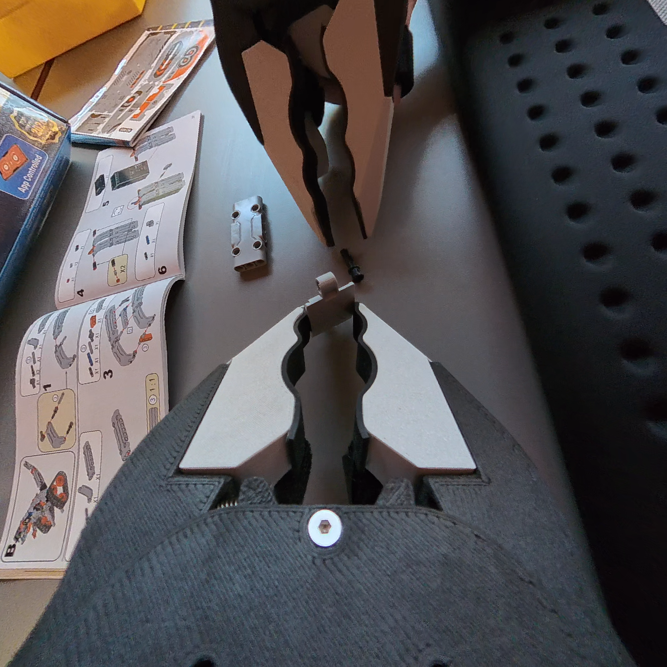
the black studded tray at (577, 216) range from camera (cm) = 12.8
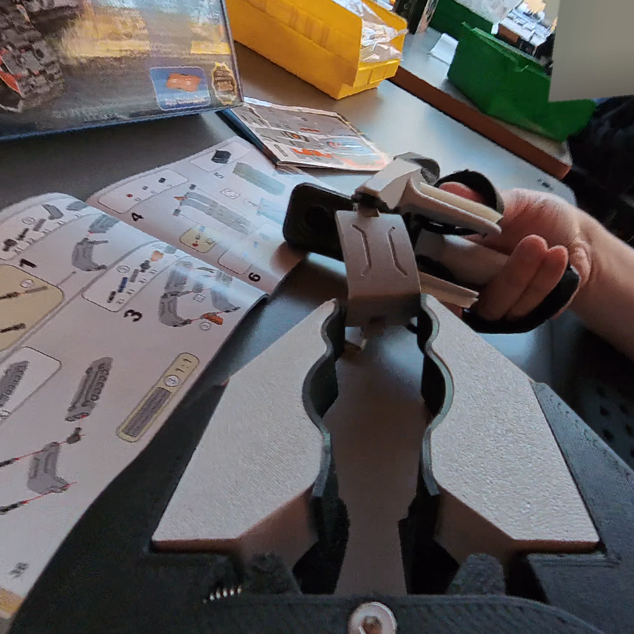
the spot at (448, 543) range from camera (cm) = 6.8
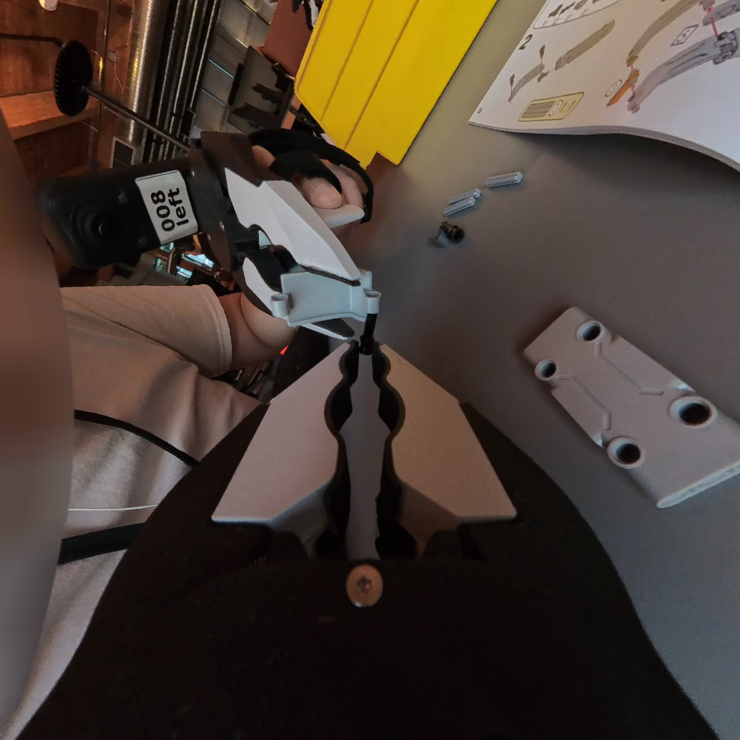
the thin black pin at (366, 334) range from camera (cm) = 13.9
